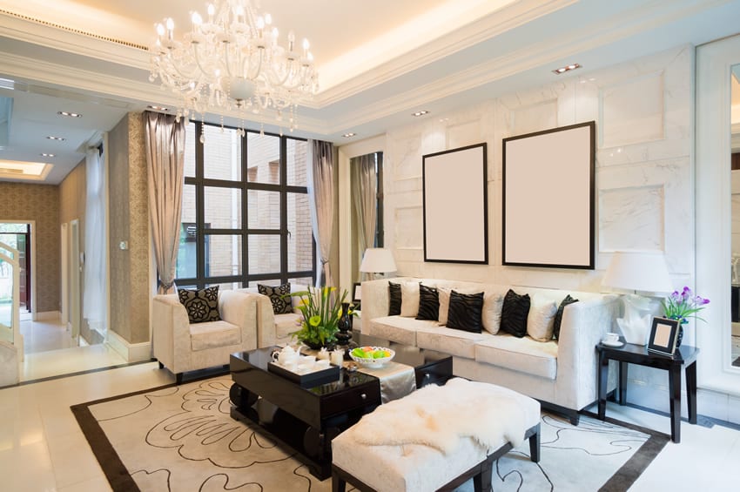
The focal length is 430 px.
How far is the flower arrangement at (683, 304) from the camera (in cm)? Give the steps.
Edge pixels: (665, 298), (701, 318)
Real size ≈ 30.1 cm
Apparent size = √((701 − 665)² + (318 − 298)²) = 41 px
Depth = focal length × real size ÷ apparent size = 430 × 30.1 ÷ 41 = 315.7 cm
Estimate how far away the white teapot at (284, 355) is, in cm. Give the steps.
Edge pixels: (272, 355), (300, 355)
Real size ≈ 18.1 cm
Apparent size = 300 − 272 = 28 px
Depth = focal length × real size ÷ apparent size = 430 × 18.1 ÷ 28 = 278.0 cm
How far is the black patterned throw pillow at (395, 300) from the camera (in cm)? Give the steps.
Edge pixels: (394, 282), (394, 315)
Real size ≈ 38.6 cm
Apparent size = 315 − 282 = 33 px
Depth = focal length × real size ÷ apparent size = 430 × 38.6 ÷ 33 = 503.0 cm
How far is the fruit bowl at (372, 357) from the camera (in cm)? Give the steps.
Edge pixels: (349, 354), (395, 354)
Real size ≈ 31.6 cm
Apparent size = 395 − 349 = 46 px
Depth = focal length × real size ÷ apparent size = 430 × 31.6 ÷ 46 = 295.4 cm
